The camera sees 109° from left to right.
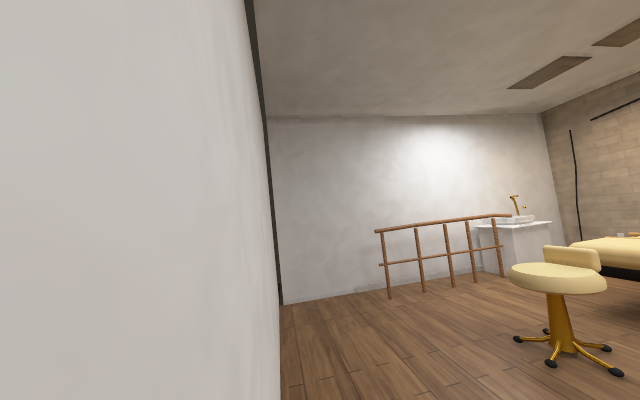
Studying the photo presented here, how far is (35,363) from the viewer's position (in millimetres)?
89

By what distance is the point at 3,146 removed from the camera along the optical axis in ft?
0.279

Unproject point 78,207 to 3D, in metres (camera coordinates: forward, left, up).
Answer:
(0.115, 0.121, -0.004)

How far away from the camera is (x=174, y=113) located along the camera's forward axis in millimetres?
244

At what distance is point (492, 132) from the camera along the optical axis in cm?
451.3

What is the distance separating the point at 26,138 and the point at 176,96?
0.617ft

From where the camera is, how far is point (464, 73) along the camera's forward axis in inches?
118.88

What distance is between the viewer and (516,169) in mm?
4531

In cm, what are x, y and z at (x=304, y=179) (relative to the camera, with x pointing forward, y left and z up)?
(373.6, 25.4, 33.5)

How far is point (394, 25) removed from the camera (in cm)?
210.8

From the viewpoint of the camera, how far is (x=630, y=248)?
2.007m

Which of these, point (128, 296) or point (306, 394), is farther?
point (306, 394)

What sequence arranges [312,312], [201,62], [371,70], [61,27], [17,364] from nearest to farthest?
1. [17,364]
2. [61,27]
3. [201,62]
4. [371,70]
5. [312,312]

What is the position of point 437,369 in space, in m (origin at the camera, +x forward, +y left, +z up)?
(1.770, -0.911, -1.314)

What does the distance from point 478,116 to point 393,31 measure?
3.343 meters

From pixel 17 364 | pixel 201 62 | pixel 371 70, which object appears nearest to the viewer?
pixel 17 364

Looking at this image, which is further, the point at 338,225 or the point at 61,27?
the point at 338,225

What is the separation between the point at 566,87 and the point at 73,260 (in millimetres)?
5846

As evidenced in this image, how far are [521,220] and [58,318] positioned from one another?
4846mm

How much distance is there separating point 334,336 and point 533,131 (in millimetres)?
5604

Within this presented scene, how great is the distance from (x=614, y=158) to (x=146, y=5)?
20.487 ft

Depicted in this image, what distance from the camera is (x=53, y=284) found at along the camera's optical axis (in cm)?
9.9

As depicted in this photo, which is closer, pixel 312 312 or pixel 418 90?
pixel 312 312
